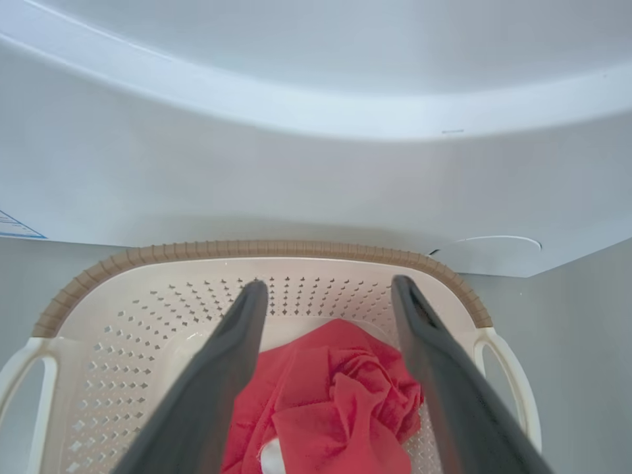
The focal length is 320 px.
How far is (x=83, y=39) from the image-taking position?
11.8cm

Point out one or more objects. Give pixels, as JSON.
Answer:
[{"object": "red clothes", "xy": [333, 395]}]

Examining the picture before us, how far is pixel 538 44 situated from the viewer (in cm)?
11.5

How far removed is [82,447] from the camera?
21.3cm

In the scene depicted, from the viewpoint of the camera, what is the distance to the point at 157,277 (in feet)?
0.72

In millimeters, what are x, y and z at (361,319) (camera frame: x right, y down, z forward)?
(43, 79, 306)

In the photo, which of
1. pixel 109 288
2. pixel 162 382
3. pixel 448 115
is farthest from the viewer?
pixel 162 382

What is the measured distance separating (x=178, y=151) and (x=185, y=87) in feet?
0.11

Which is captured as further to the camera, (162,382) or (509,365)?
(162,382)

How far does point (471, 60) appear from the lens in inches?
4.88

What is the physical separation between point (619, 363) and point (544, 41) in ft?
1.47

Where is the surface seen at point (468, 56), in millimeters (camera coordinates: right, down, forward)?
(61, -72, 123)

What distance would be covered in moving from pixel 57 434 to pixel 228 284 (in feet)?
0.42

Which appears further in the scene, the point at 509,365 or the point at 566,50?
the point at 509,365

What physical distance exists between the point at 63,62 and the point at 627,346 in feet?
1.95

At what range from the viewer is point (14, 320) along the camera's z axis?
30.8 centimetres

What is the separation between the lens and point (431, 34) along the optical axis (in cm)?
11.6

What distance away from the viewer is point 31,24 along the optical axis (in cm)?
11.1
